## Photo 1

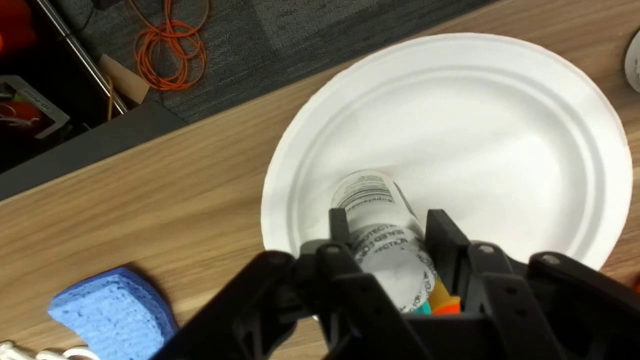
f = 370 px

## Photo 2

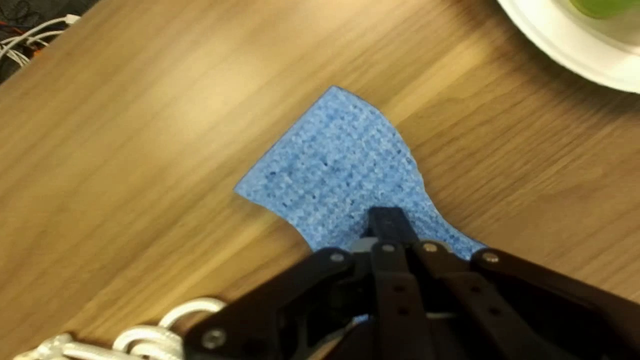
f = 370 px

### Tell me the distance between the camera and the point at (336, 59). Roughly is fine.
The depth is 17 centimetres.

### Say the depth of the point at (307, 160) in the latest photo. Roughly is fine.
Depth: 17 centimetres.

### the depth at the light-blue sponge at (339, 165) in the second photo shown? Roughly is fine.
It's roughly 17 centimetres from the lens.

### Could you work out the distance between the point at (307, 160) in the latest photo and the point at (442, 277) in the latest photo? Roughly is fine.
Looks like 9 centimetres.

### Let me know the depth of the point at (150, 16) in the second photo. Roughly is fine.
17 centimetres, roughly.

